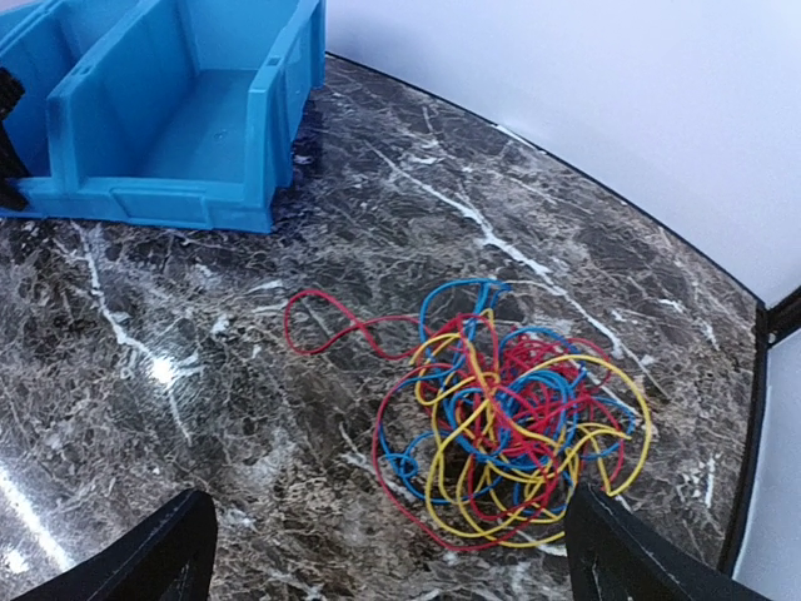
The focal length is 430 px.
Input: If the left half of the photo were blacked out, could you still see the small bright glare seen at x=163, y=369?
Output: no
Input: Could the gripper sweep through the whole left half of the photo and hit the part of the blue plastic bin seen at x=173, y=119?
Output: yes
